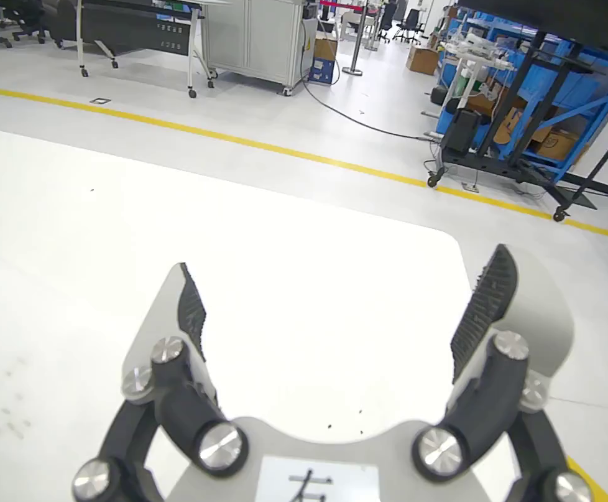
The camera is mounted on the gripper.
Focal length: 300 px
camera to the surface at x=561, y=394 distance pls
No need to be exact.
99 cm
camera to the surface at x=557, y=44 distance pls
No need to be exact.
174 cm
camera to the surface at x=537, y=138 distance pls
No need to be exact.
224 cm
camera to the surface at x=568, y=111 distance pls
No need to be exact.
206 cm
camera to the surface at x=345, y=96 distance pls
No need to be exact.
332 cm
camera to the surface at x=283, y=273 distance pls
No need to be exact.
38 cm
